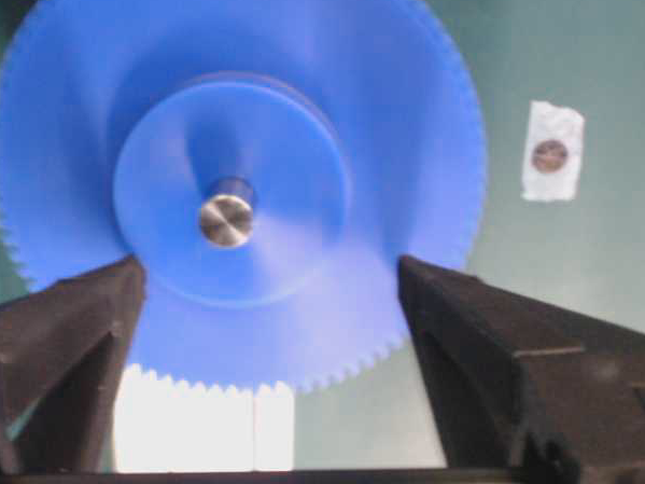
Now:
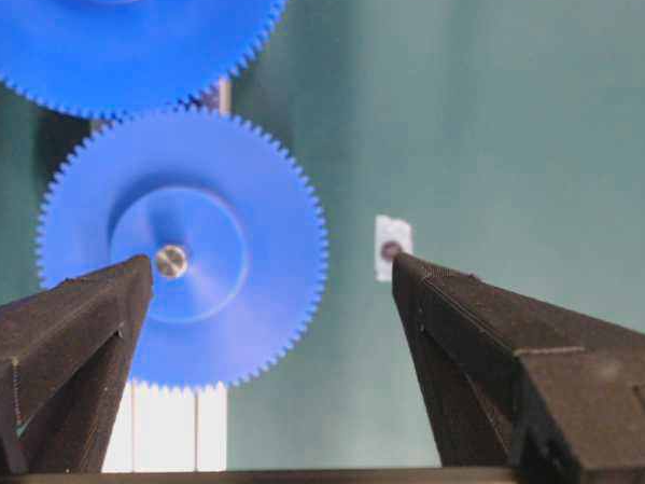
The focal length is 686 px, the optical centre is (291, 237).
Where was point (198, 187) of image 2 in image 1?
[265, 77]
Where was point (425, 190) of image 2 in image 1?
[615, 61]
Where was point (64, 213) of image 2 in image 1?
[30, 126]
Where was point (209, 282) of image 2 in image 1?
[287, 247]
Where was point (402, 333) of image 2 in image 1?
[553, 277]
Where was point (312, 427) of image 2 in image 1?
[415, 401]
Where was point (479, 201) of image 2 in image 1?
out of view
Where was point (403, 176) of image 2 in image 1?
[581, 37]
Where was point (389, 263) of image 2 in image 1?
[543, 176]
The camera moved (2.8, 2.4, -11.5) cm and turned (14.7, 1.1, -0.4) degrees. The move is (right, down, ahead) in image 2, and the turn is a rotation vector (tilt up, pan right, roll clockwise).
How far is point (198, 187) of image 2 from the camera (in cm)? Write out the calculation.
Same point in image 1: (265, 77)
Lens distortion: small
Without the rotation = (265, 77) rotated by (-14.7, -1.1, 0.4) degrees = (253, 256)
Disparity in y = 256 − 187 = 69 px
Pixels from centre = 256 − 237 = 19 px
Depth = (focal length × move down − pixels from centre × move ahead) ÷ disparity = (686 × 2.4 − 19 × (-11.5)) ÷ 69 = (1646.4 − (-218.5)) ÷ 69 = 1864.9 ÷ 69 = 27.0 cm
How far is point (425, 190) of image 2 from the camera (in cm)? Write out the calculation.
Same point in image 1: (615, 61)
Lens distortion: small
Without the rotation = (615, 61) rotated by (-14.7, -1.1, 0.4) degrees = (590, 244)
Disparity in x = 590 − 425 = 165 px
Pixels from centre = 590 − 291 = 299 px
Depth = (focal length × move right − pixels from centre × move ahead) ÷ disparity = (686 × 2.8 − 299 × (-11.5)) ÷ 165 = (1920.8 − (-3438.5)) ÷ 165 = 5359.3 ÷ 165 = 32.5 cm
